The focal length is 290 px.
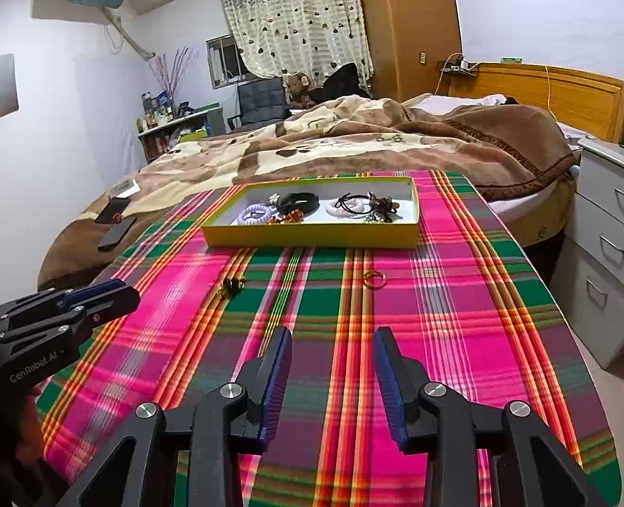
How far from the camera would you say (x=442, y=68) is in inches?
65.04

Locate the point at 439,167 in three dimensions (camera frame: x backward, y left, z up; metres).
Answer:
(-0.673, -0.326, 0.226)

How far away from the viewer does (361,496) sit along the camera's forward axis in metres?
0.117

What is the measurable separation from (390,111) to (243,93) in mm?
1696

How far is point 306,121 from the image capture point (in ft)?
4.585

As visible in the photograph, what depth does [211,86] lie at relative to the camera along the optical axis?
7.846 ft

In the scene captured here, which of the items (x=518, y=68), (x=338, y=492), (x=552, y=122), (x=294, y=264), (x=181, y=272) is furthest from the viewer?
(x=518, y=68)

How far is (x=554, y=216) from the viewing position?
0.633 meters

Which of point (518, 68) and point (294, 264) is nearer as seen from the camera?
point (294, 264)

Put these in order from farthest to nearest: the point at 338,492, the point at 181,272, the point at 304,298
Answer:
the point at 181,272 > the point at 304,298 > the point at 338,492

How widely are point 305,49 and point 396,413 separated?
9.613ft

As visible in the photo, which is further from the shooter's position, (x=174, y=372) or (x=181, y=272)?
(x=181, y=272)

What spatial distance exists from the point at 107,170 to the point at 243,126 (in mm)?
1273

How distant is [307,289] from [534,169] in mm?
754

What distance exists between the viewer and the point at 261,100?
93.85 inches

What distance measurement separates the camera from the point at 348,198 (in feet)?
1.366

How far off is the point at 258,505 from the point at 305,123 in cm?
151.6

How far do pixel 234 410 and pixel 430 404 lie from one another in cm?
5.6

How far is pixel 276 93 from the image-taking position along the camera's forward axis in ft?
7.730

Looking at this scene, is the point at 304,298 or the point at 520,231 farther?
the point at 520,231

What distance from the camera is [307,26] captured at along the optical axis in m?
2.096

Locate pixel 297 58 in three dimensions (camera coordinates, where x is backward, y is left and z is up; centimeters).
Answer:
(-228.4, 16.5, 185.1)

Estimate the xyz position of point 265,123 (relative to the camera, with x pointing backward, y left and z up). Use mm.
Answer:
(-2270, 405, 1113)
